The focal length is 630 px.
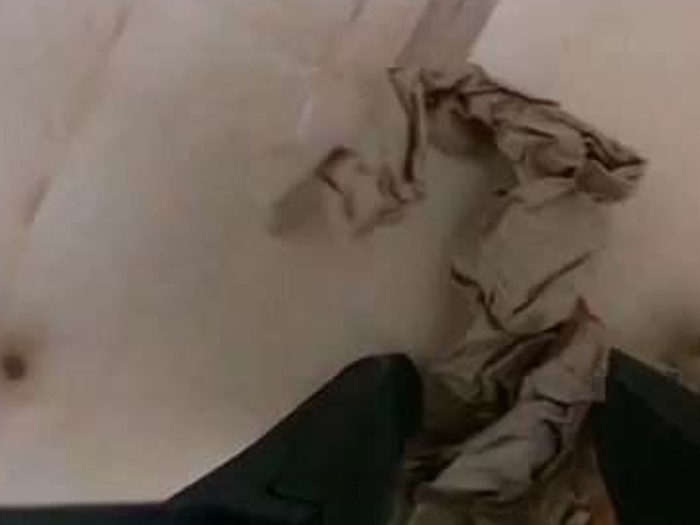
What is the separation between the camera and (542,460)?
93mm

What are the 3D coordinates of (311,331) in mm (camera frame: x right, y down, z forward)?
(-6, 11, 99)

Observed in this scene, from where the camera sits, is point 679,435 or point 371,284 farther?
point 371,284

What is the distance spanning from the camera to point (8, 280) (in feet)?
0.30

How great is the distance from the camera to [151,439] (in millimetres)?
100

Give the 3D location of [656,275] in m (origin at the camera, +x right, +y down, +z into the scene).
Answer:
(0.054, 0.002, 0.104)

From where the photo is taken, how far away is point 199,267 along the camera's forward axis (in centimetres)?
9.5

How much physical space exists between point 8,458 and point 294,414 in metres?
0.05

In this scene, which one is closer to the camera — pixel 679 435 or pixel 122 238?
pixel 679 435

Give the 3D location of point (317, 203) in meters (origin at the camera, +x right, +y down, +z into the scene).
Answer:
(-0.004, -0.009, 0.094)

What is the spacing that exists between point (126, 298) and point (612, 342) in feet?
0.26

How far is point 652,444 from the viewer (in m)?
0.07

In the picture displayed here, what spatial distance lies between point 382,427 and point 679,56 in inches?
2.97

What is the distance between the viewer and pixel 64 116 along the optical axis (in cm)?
8.8

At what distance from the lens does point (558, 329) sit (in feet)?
0.32

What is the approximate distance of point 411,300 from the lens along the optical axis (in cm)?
9.9

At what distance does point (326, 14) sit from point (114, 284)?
0.159ft

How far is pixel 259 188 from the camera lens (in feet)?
0.30

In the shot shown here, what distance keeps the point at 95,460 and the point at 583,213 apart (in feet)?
0.28

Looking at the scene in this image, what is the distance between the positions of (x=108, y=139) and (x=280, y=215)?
0.03 m
